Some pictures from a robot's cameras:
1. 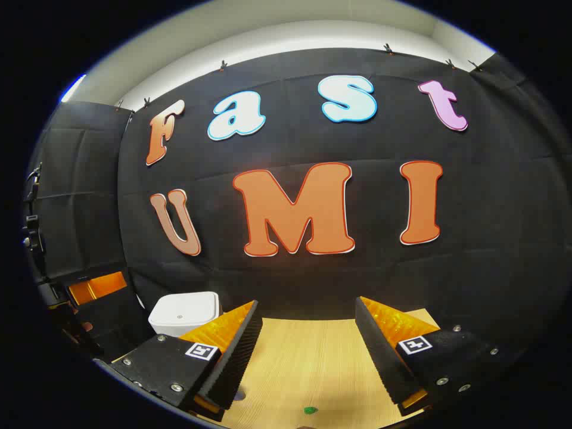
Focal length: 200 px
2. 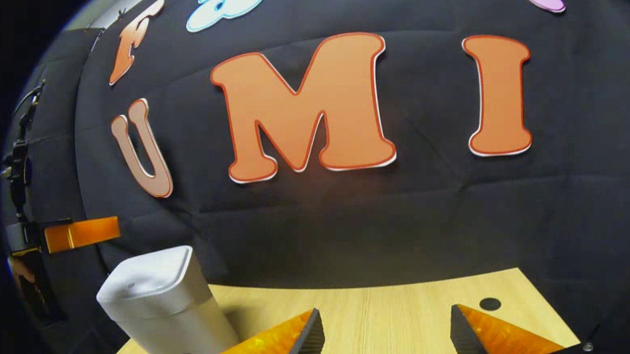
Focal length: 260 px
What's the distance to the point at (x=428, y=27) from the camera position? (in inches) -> 15.6 inches
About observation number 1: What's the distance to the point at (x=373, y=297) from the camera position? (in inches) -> 22.9 inches
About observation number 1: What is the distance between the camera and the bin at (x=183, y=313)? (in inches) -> 14.8 inches
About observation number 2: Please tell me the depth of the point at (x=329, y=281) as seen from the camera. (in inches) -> 24.2 inches
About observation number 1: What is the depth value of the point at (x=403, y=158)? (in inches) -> 19.4 inches
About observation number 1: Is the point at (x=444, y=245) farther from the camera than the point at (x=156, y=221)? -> No
